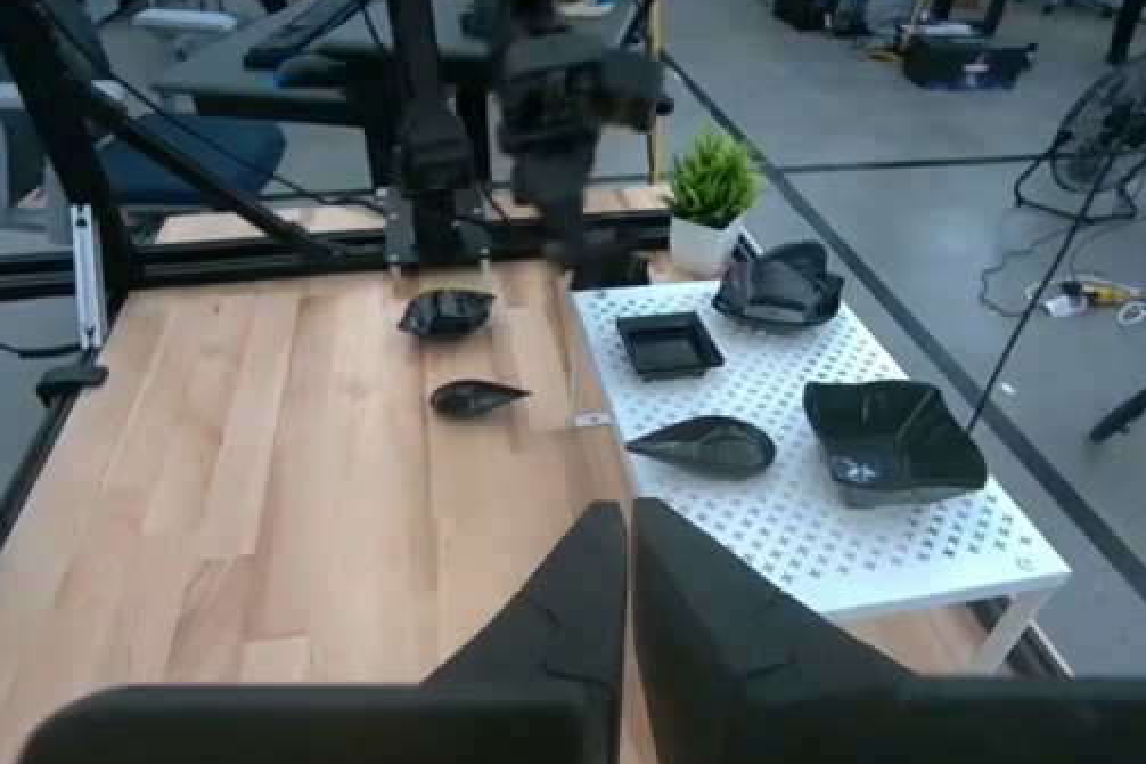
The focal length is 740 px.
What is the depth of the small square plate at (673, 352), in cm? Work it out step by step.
Real size ≈ 6.2 cm
Edge pixels: (627, 349), (713, 342)
Size in the image = √((713 - 627)² + (349 - 342)²) = 86 px
Depth = focal length · real size / size in the image = 740 · 6.2 / 86 = 53.3 cm
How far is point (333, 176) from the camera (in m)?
2.610
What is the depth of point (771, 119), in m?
3.652
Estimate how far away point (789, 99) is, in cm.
387.2
